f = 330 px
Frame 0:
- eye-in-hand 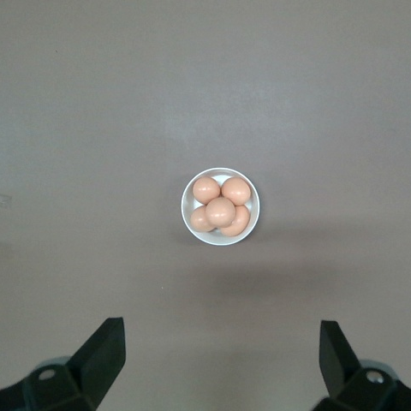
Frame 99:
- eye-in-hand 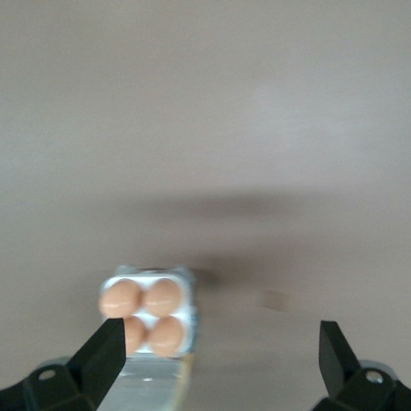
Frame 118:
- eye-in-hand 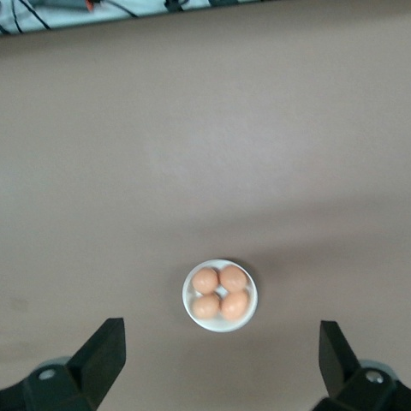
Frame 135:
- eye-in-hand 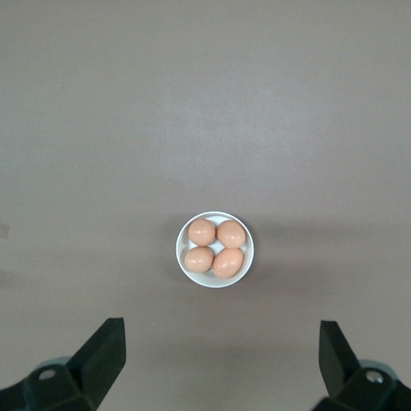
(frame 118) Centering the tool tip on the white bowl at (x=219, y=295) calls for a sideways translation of 0.032 m to the left.
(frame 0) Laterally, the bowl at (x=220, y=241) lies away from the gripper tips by 0.027 m to the left.
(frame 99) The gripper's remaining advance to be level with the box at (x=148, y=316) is 0.218 m.
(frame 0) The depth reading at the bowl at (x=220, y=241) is 0.520 m.
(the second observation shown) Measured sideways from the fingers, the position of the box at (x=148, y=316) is 0.103 m to the left.
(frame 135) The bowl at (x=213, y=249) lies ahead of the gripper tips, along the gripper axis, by 0.366 m.
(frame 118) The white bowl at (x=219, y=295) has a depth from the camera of 0.563 m.
